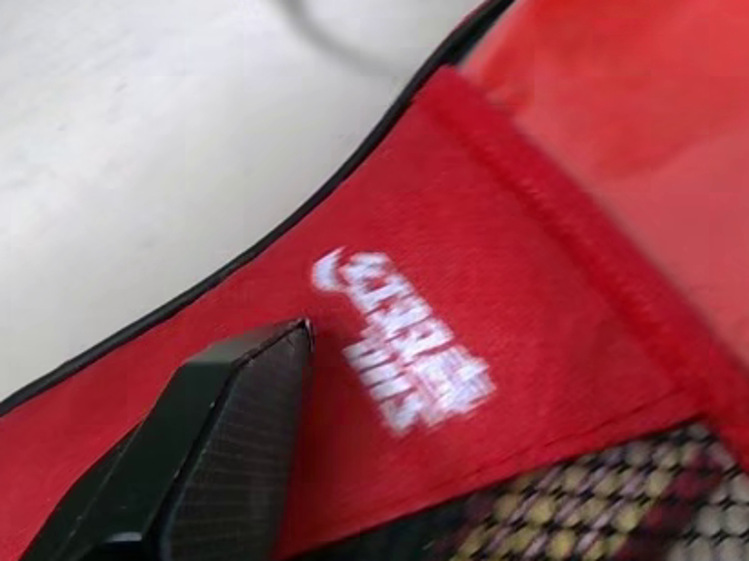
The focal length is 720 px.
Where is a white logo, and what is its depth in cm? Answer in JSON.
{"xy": [422, 378], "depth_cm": 10.2}
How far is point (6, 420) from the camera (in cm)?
12.5
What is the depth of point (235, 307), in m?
0.12
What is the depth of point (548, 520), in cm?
9.7
